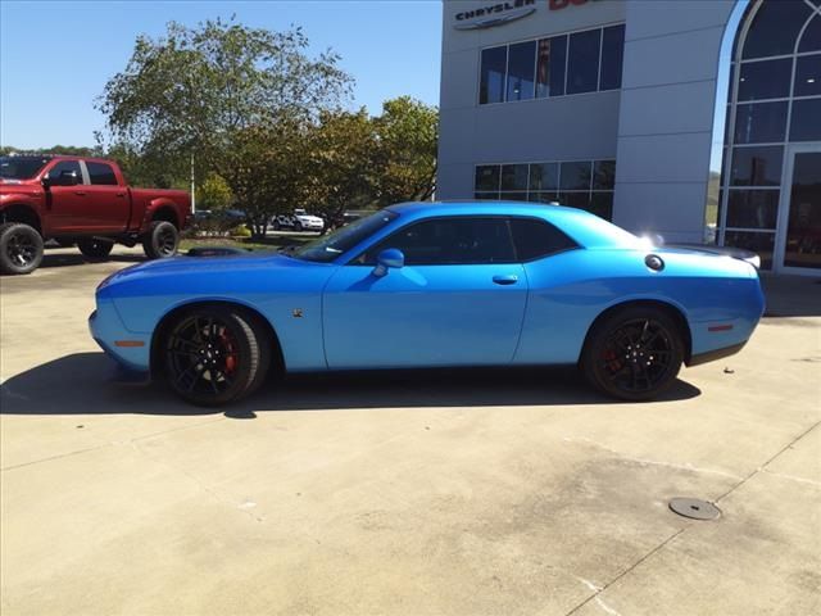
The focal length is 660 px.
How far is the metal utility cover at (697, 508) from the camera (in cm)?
324.4
